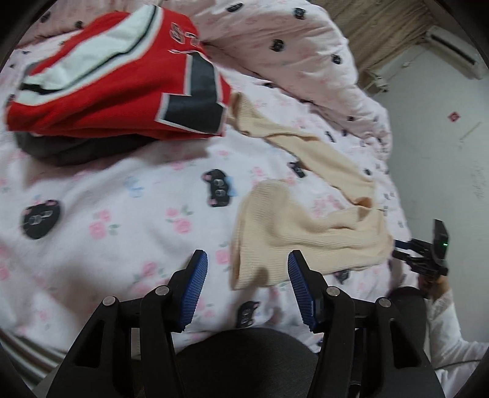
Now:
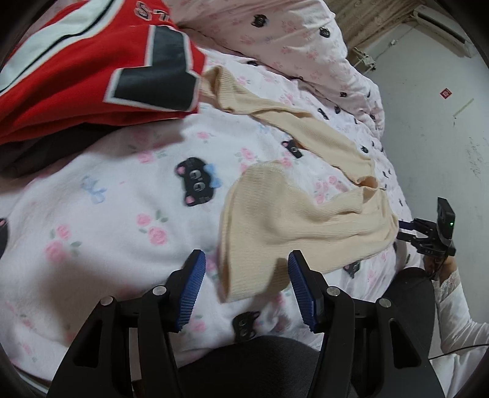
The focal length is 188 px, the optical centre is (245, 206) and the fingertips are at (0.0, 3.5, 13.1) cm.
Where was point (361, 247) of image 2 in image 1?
[352, 259]
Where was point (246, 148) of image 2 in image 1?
[257, 167]
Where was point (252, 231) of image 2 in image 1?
[259, 234]
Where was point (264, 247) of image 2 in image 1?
[267, 247]
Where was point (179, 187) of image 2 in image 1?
[205, 190]
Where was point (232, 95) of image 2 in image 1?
[250, 119]
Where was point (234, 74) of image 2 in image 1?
[252, 99]
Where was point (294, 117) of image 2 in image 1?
[302, 141]
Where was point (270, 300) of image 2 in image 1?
[268, 293]
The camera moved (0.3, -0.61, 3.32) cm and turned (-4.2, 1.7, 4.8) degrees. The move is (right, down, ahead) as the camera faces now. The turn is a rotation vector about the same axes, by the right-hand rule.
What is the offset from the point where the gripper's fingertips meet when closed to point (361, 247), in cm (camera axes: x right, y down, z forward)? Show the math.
Same point in image 1: (352, 259)
Lens distortion: large, but it mostly cancels out here
With the camera's turn undone = (352, 259) rotated by (4.2, -1.7, -4.8) degrees = (346, 235)
Shift in x = 346 - 361 = -15 px
Pixels from centre = 346 - 245 = 101 px
Depth = (focal length × move right - pixels from centre × move ahead) / shift = (188 × 0.3 - 101 × 3.32) / (-15) = (56.4 - 335.32) / (-15) = -278.92 / (-15) = 18.6 cm
Right of the camera ≈ 13.6 cm
Down from the camera ≈ 4.8 cm
From the fingertips = (right, down, depth) - fingertips = (13.6, 4.8, 18.6) - (0.0, 3.5, 13.1) = (13.6, 1.3, 5.5) cm
Between the fingers? no
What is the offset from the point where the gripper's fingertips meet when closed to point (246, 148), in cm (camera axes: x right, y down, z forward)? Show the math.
Same point in image 1: (257, 167)
Lens distortion: small
With the camera's turn undone = (257, 167) rotated by (4.2, -1.7, -4.8) degrees = (248, 152)
Shift in y = 152 - 148 = 4 px, too small to triangulate
Depth by eye ≈ 15.9 cm
Right of the camera = (x - centre x) × depth / focal length = (246 - 245) × 15.9 / 188 = 0.1 cm
Down from the camera = (y - centre y) × depth / focal length = (148 - 206) × 15.9 / 188 = -4.9 cm
From the fingertips = (right, down, depth) - fingertips = (0.1, -4.9, 15.9) - (0.0, 3.5, 13.1) = (0.1, -8.4, 2.8) cm
Between the fingers? no
